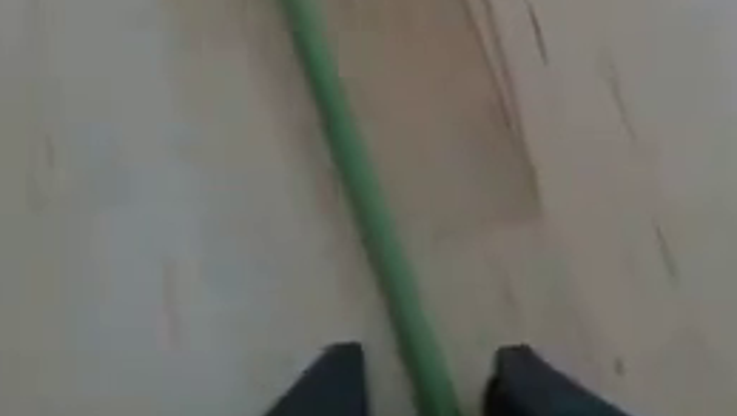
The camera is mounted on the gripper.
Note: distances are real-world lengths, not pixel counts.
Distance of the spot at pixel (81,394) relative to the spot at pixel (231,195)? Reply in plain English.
Taking depth into account, the spot at pixel (231,195) and the spot at pixel (81,394) are 1.1 inches apart.
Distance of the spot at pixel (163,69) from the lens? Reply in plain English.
The depth of the spot at pixel (163,69) is 4.5 inches.
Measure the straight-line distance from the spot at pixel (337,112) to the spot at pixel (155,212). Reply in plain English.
Taking depth into account, the spot at pixel (337,112) and the spot at pixel (155,212) are 1.0 inches apart.
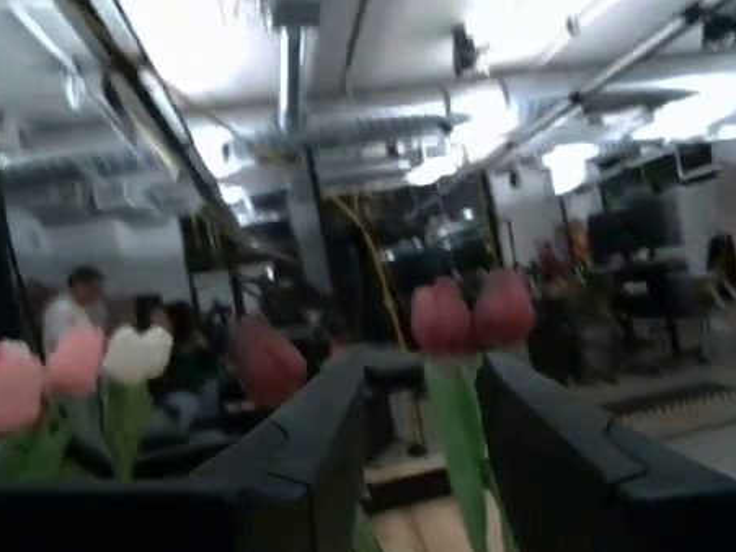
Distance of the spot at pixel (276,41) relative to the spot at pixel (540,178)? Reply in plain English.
Taking depth into account, the spot at pixel (540,178) and the spot at pixel (276,41) are 112.5 inches apart.
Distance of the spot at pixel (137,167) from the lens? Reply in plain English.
The depth of the spot at pixel (137,167) is 195.7 inches.
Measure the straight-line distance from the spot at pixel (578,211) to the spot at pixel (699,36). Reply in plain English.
Taking depth into account, the spot at pixel (578,211) and the spot at pixel (699,36) are 71.9 inches apart.
